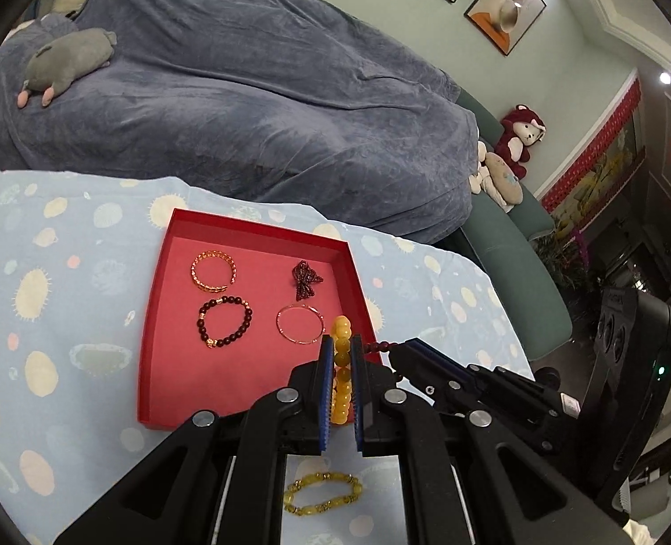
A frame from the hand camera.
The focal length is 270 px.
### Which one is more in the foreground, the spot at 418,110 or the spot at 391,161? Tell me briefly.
Going with the spot at 391,161.

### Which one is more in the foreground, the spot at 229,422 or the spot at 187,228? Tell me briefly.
Going with the spot at 229,422.

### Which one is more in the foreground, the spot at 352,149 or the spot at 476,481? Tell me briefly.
Going with the spot at 476,481.

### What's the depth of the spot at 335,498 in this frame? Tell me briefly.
Close to 8.2 inches.

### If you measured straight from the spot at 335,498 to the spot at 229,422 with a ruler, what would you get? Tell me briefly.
The distance is about 9.1 inches.

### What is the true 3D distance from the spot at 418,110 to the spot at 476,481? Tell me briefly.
roughly 56.0 inches

